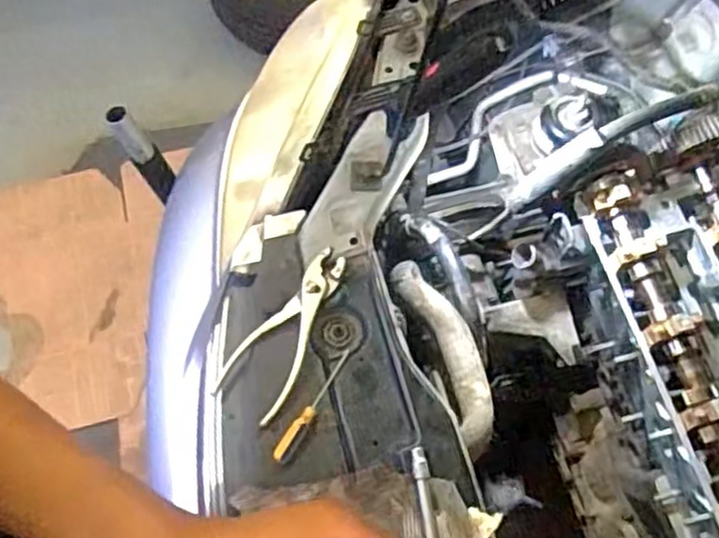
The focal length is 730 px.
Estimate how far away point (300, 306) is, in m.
0.760
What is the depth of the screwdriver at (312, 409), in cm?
74.1
